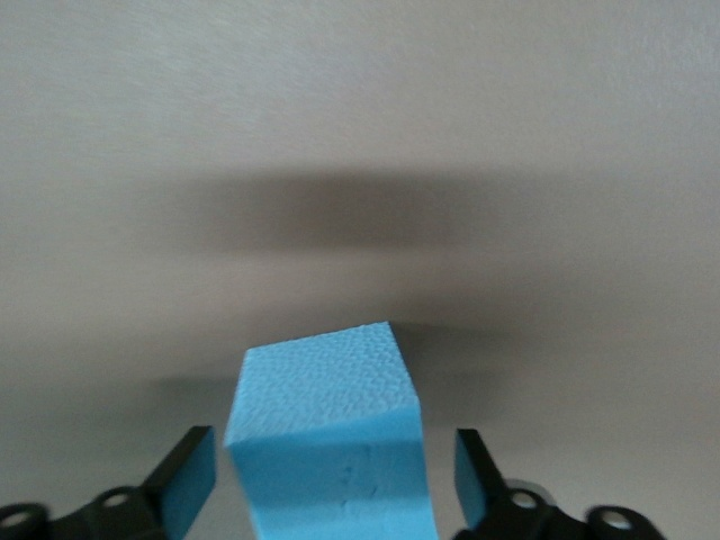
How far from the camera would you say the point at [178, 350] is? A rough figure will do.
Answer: I'd estimate 0.17 m.
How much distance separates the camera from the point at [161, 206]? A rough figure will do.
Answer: Roughly 0.15 m from the viewpoint.
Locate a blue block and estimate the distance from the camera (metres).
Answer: [332, 433], 0.13 m
